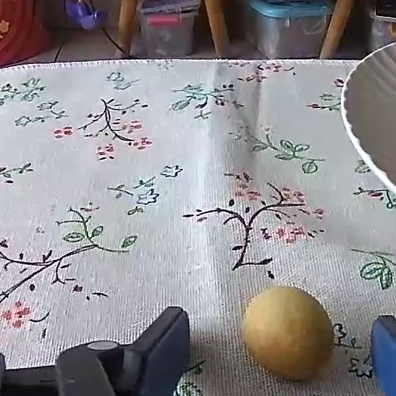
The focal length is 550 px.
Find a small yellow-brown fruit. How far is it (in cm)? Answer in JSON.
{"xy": [287, 332], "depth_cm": 14.6}
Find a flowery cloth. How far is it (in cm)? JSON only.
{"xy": [39, 195], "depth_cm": 21.6}
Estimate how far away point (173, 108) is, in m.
0.273
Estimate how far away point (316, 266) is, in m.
0.185
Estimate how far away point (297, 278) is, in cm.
18.3
